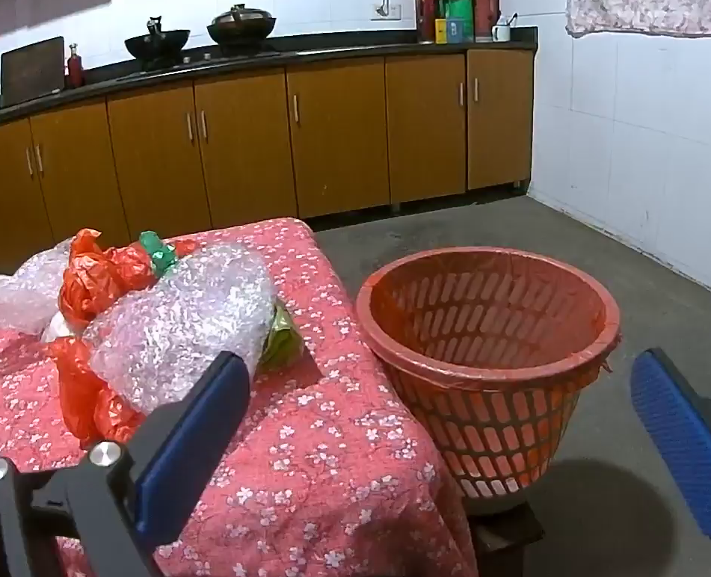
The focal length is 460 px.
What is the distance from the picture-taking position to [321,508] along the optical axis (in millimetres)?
280

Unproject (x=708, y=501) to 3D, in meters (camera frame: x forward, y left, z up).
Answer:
(0.063, -0.065, -0.045)

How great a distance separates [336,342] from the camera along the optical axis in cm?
43.7

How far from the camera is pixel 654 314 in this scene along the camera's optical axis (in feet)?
3.85

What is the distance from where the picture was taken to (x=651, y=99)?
4.127ft

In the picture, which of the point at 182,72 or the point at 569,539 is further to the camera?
the point at 182,72

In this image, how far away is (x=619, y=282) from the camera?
1365mm

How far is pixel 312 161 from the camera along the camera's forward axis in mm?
1852

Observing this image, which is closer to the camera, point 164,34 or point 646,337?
point 646,337

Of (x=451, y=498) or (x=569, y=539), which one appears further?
(x=569, y=539)

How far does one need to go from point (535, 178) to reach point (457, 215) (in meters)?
0.47

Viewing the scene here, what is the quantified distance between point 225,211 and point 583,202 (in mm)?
1533

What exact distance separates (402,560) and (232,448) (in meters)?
0.15

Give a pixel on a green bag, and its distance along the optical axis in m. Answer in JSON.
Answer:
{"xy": [282, 339], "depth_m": 0.379}

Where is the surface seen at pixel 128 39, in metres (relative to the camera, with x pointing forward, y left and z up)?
(1.599, 1.036, 1.002)

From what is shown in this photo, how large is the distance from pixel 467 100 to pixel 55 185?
185.2 centimetres

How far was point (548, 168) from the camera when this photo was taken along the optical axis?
1.97 meters

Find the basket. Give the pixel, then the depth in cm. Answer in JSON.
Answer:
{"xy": [491, 332], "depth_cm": 61.5}

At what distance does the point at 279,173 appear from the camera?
184.0 cm
